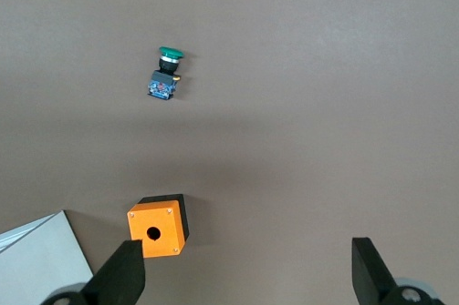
What gripper opening do I need for the orange box at <158, 223>, in cm?
8.7
how far between the tiny green-capped push button at <172, 54> and the orange box at <158, 223>
Answer in cm.
26.2
